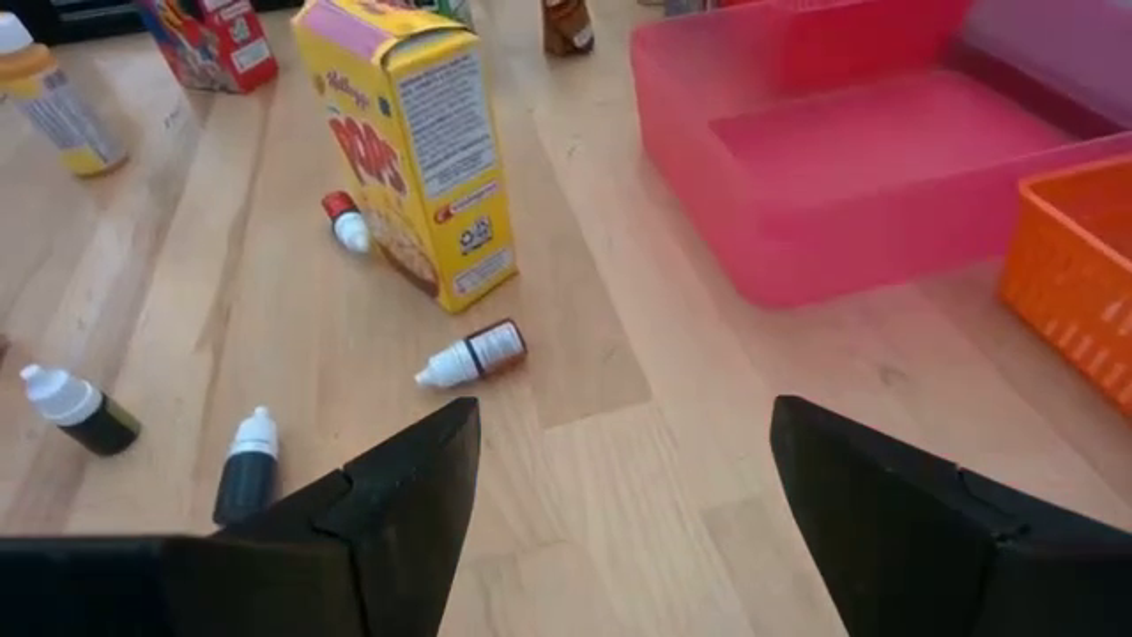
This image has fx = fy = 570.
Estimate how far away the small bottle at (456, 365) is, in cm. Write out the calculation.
Actual span ≈ 4.8 cm
Edges: (417, 384), (520, 336)
Span in the image = √((520 - 417)² + (384 - 336)²) = 114 px
Depth = focal length × actual span / span in the image = 570 × 4.8 / 114 = 24.0 cm
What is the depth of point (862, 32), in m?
0.366
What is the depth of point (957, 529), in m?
0.062
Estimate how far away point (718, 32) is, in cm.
33.6
